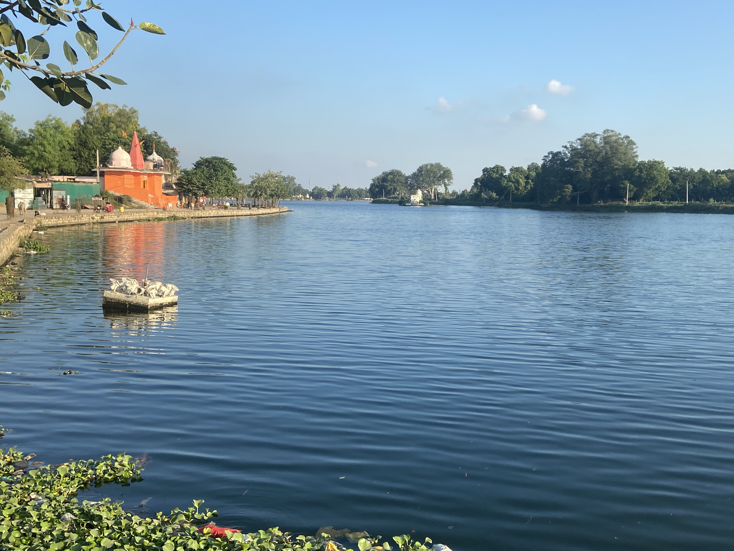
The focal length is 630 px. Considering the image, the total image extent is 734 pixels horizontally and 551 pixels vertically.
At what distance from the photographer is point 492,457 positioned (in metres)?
8.66

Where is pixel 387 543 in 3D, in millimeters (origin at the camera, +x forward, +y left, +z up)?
(5105, -168, -2165)

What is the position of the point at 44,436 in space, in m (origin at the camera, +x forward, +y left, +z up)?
(8.98, 4.58, -2.28)

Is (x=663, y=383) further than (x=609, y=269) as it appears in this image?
No

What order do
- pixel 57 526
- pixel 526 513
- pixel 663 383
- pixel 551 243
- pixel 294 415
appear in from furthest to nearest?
pixel 551 243
pixel 663 383
pixel 294 415
pixel 526 513
pixel 57 526

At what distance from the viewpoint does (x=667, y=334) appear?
17.3 meters

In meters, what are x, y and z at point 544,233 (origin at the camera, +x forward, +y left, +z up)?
(71.00, -19.95, 4.71)

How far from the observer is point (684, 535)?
6.71 m

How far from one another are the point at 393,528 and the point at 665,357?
34.0ft

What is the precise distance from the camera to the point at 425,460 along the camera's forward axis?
27.9 ft

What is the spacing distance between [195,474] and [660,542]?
5.36 metres

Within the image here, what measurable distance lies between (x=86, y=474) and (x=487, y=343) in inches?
419

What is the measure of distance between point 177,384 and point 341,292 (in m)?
13.4

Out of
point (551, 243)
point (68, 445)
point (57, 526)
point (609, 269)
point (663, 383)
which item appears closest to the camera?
point (57, 526)

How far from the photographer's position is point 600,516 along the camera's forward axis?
709 cm

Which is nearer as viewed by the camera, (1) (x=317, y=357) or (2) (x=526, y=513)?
(2) (x=526, y=513)

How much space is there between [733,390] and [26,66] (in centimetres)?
1252

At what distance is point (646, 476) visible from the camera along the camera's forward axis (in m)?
8.13

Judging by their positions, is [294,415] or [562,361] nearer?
[294,415]

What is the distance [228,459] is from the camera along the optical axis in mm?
8406

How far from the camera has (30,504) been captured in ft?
19.8

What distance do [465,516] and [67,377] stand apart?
8559 millimetres

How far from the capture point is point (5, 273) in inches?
1034
